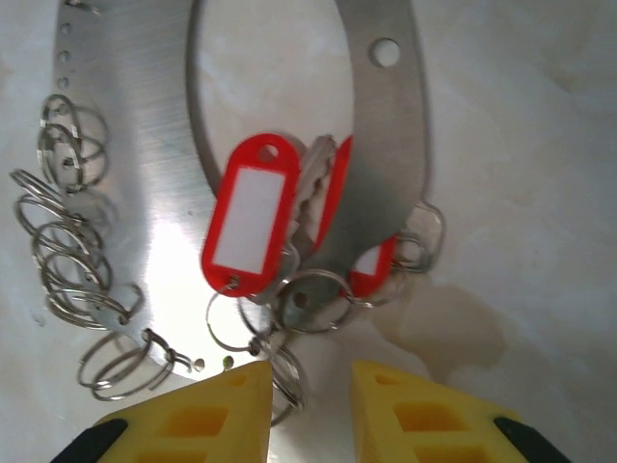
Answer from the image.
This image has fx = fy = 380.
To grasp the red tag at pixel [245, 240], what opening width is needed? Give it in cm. 2.2 cm
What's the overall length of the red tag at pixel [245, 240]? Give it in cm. 4.9 cm
